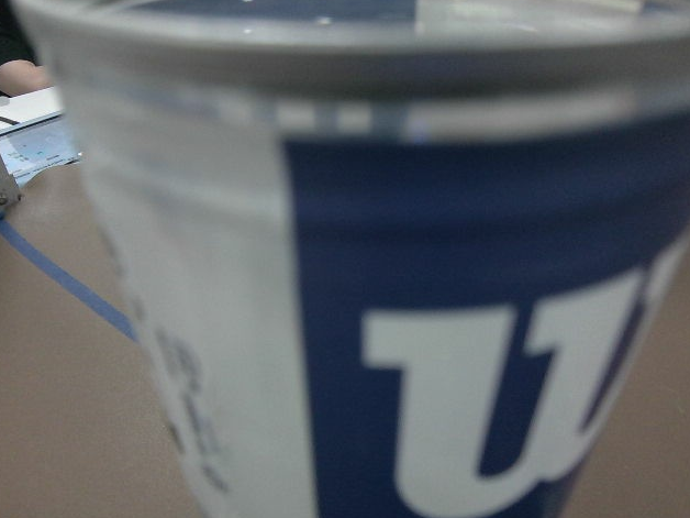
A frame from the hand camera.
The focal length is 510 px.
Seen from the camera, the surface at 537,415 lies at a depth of 174 millimetres.
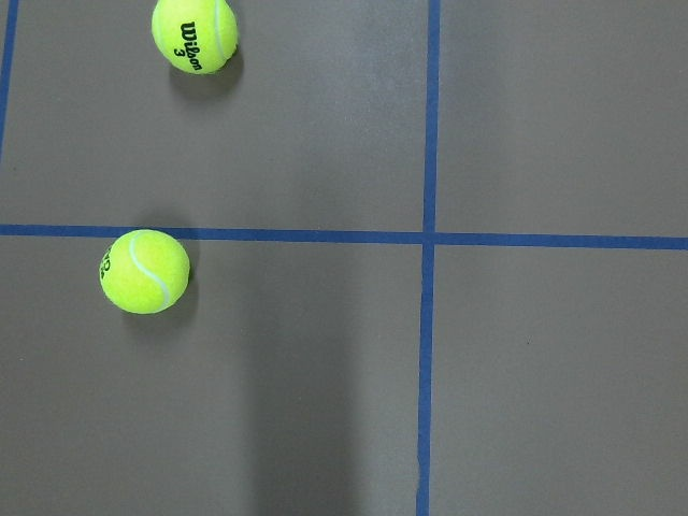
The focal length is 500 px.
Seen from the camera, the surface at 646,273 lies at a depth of 398 millimetres.
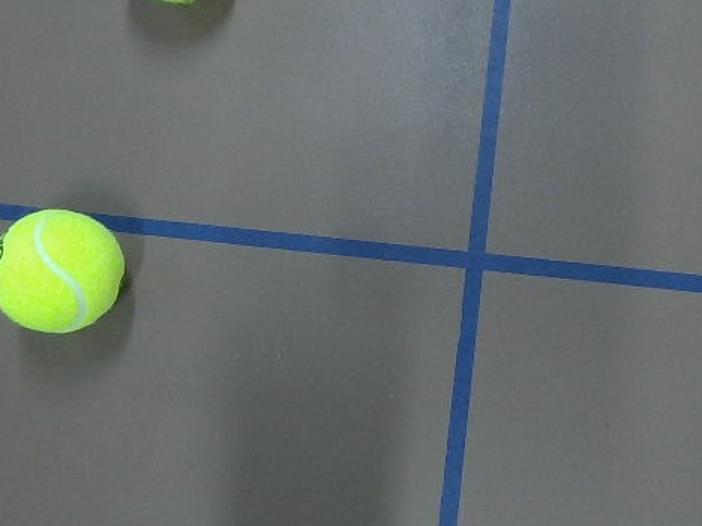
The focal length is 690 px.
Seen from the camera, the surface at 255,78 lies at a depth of 435 millimetres.
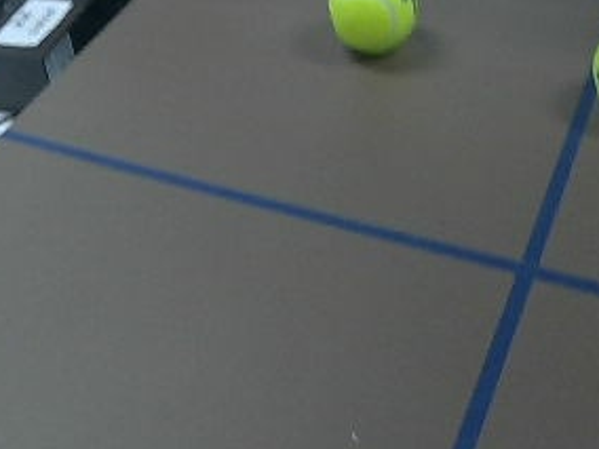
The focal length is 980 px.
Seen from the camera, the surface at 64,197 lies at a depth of 754 millimetres.
